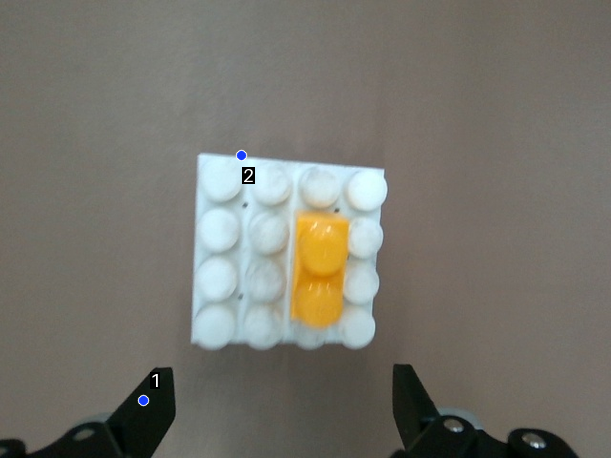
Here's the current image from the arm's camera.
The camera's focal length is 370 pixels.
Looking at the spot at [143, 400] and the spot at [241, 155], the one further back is the spot at [241, 155].
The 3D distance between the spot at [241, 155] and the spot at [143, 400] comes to 0.171 m.
